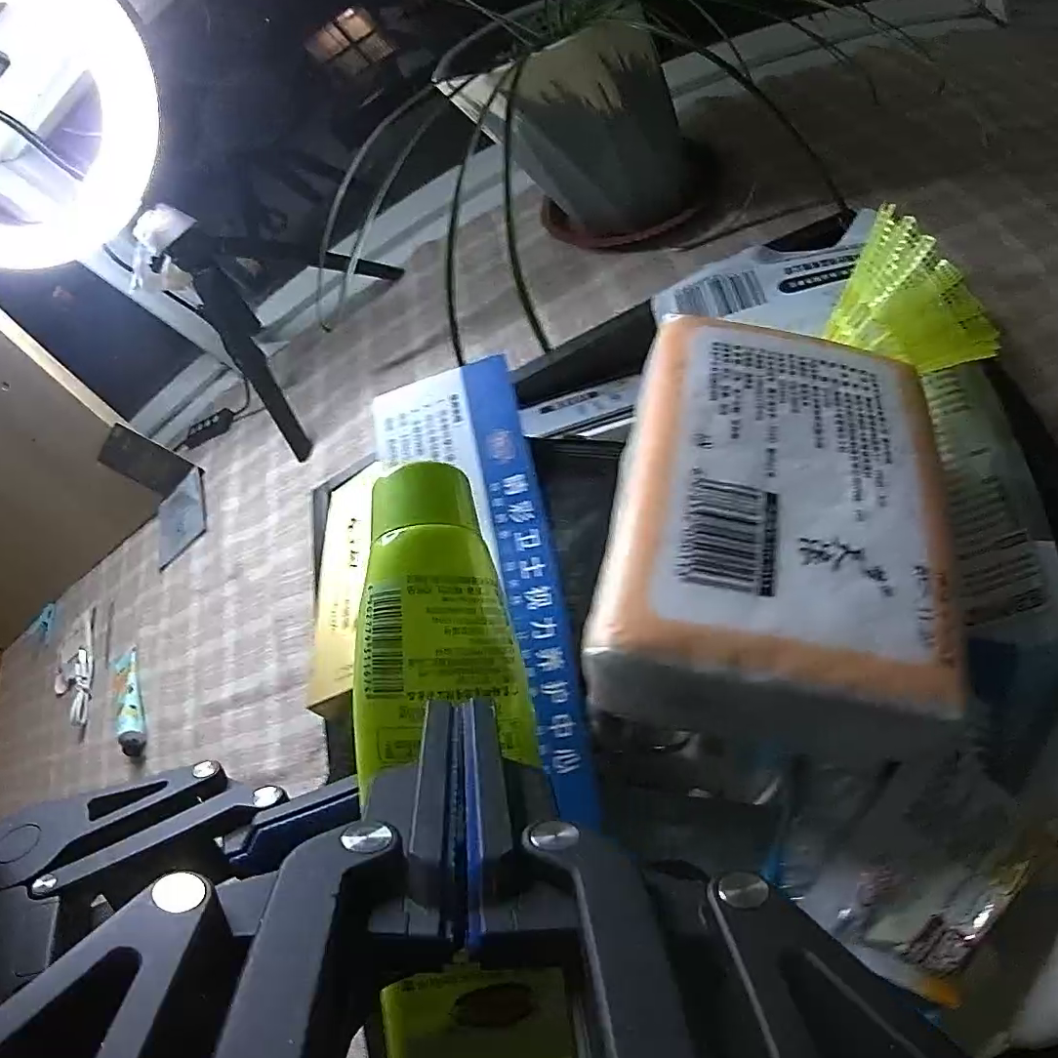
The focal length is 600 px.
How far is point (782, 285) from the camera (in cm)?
20.4
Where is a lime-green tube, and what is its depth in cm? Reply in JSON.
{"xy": [431, 634], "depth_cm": 12.8}
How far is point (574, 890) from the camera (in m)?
0.07
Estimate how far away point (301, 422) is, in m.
0.47
